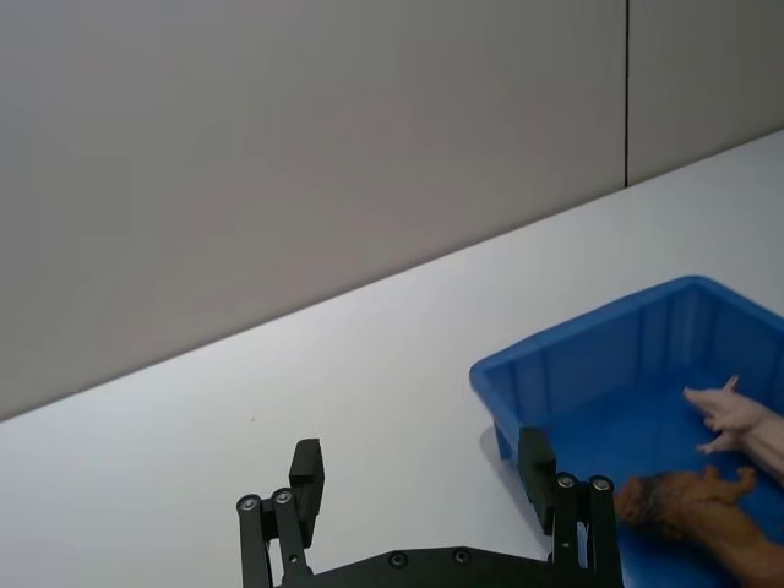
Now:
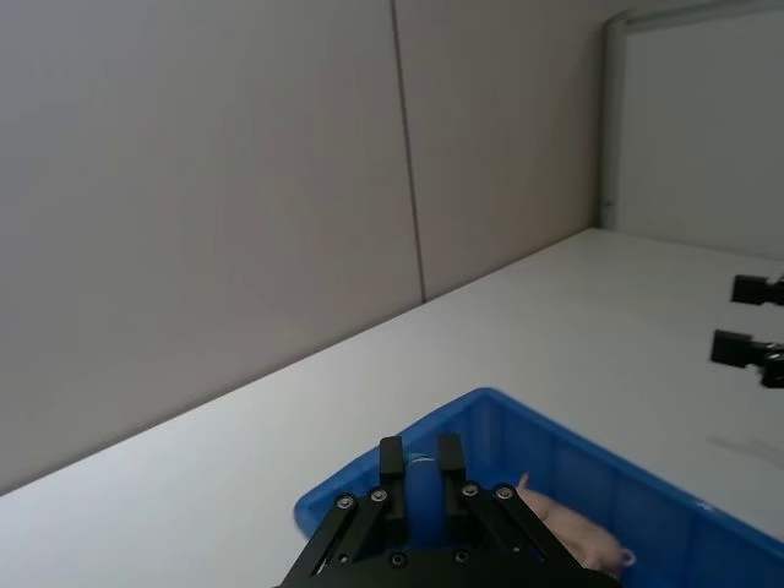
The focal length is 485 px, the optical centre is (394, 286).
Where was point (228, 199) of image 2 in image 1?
[417, 68]
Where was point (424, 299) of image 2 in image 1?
[626, 183]
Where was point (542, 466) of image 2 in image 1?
[760, 370]
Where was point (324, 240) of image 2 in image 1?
[515, 113]
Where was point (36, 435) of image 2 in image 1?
[260, 287]
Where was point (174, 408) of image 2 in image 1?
[366, 277]
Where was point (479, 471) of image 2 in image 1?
[674, 369]
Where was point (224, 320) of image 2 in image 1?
[411, 196]
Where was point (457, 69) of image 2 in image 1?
out of view
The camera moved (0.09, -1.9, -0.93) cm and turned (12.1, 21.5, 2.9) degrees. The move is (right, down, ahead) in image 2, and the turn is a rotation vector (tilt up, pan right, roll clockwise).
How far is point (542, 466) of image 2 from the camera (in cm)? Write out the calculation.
Same point in image 1: (760, 370)
Lens distortion: small
Corrected for the turn = (760, 370) rotated by (-12.1, -21.5, -2.9) degrees = (545, 444)
Parallax in y = 444 - 466 = -22 px
Pixels from centre = 444 - 286 = 158 px
Depth = (focal length * move down - pixels from centre * move ahead) / parallax = (485 * (-1.9) - 158 * (-0.93)) / (-22) = (-921.5 - (-146.94)) / (-22) = -774.56 / (-22) = 35.2 cm
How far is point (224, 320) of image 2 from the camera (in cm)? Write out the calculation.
Same point in image 1: (411, 196)
Lens distortion: small
Corrected for the turn = (411, 196) rotated by (-12.1, -21.5, -2.9) degrees = (221, 302)
Parallax in y = 302 - 320 = -18 px
Pixels from centre = 302 - 286 = 16 px
Depth = (focal length * move down - pixels from centre * move ahead) / parallax = (485 * (-1.9) - 16 * (-0.93)) / (-18) = (-921.5 - (-14.88)) / (-18) = -906.62 / (-18) = 50.4 cm
